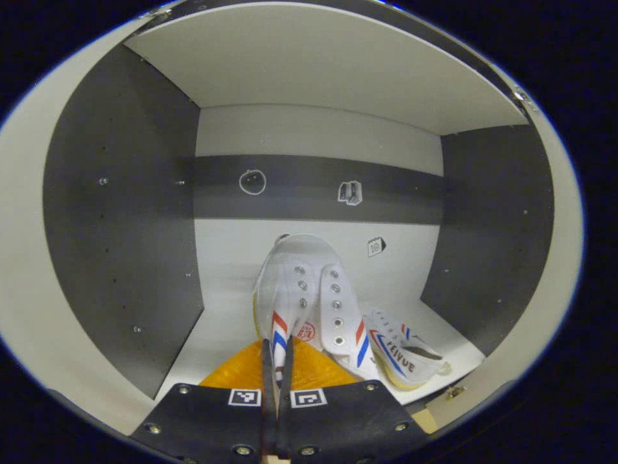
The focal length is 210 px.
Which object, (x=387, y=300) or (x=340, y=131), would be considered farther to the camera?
(x=387, y=300)

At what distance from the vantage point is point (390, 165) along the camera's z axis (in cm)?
29.2

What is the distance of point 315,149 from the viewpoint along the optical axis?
0.27m

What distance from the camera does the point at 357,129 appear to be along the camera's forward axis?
26.6 cm

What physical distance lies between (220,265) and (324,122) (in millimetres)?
286

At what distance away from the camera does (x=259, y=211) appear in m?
0.28

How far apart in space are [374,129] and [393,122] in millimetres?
44

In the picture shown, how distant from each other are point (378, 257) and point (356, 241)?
0.06 m

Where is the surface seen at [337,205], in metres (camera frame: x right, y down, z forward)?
(0.041, -0.043, 0.296)

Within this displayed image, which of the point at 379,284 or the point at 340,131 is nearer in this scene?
the point at 340,131

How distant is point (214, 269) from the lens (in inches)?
11.30

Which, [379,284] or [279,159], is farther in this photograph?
[379,284]

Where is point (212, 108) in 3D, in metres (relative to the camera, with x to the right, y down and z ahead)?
(-0.127, -0.203, 0.219)

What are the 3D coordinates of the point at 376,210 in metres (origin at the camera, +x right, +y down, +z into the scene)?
(0.108, -0.038, 0.310)

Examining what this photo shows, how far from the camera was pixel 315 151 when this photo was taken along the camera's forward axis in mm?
266

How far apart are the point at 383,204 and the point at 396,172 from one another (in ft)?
0.21

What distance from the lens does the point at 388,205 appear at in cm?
31.1

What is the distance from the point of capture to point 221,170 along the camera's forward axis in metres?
0.25

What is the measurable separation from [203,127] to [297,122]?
0.433 feet

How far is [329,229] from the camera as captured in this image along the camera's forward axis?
0.30 m
